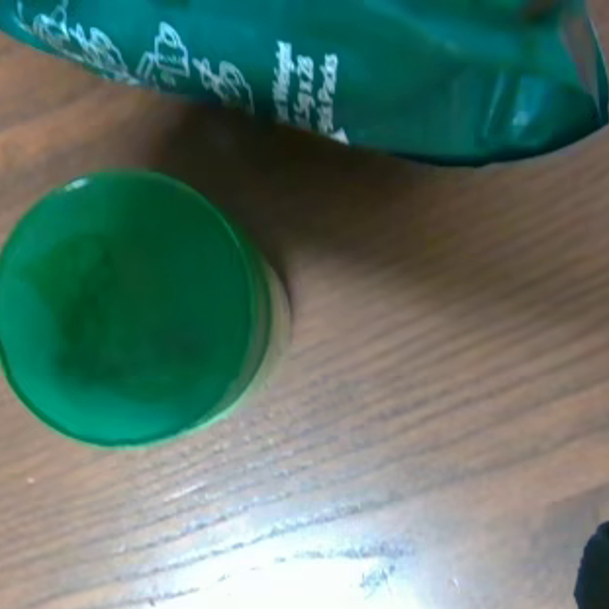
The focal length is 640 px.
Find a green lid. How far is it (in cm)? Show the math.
Position in the image: (132, 284)
Endpoints: (130, 173), (130, 445)
Span in pixels = 445 - 173 = 272 px
Physical span: about 6.3 cm
Depth = focal length * physical span / span in pixels = 640 * 6.3 / 272 = 14.8 cm
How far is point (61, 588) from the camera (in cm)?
23.8
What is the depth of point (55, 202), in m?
0.150
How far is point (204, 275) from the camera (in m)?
0.143
